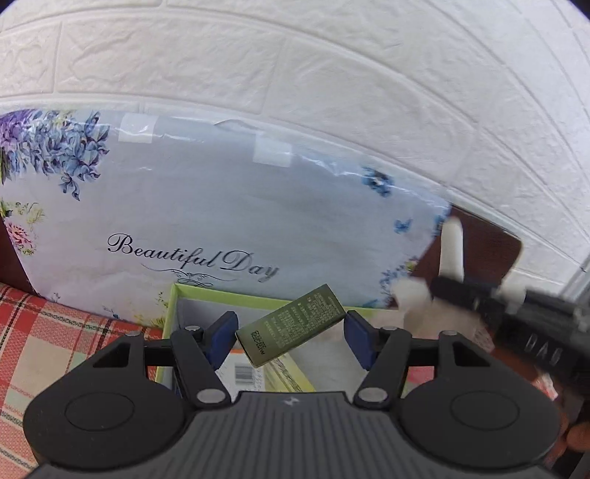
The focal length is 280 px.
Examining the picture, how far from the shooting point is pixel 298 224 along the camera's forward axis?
234mm

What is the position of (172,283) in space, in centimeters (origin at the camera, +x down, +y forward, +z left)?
(3.5, 26.5, 12.4)

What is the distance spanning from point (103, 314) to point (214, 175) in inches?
9.98

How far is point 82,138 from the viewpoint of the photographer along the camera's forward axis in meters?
0.15

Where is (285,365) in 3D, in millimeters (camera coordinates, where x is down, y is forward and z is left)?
(136, 301, 6)

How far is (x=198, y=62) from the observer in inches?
6.19

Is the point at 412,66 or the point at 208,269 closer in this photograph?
the point at 412,66

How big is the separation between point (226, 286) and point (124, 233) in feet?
0.38

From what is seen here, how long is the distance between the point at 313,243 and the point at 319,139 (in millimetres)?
93

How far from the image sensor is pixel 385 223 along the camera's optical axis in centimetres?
24.5

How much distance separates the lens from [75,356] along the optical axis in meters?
0.23

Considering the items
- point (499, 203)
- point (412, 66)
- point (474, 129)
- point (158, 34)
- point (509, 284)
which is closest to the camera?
point (158, 34)

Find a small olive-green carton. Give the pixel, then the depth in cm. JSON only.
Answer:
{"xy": [291, 324], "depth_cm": 12.9}

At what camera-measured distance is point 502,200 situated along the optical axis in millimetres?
269

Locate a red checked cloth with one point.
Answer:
(55, 332)

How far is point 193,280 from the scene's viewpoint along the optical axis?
0.27m

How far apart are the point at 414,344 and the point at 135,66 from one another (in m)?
0.25

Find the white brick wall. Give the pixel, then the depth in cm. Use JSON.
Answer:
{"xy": [332, 74], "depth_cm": 17.5}

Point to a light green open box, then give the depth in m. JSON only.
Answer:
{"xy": [173, 313], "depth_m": 0.243}

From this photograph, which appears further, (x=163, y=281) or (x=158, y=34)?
(x=163, y=281)

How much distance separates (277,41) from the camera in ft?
0.51
